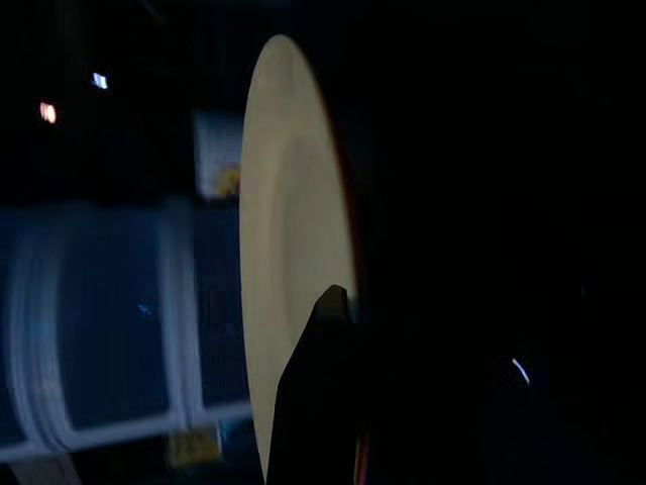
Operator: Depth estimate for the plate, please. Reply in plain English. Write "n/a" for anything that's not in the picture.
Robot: The plate appears at a camera distance of 213 mm.
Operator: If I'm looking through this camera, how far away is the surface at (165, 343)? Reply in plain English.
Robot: The surface at (165, 343) sits 346 mm from the camera.
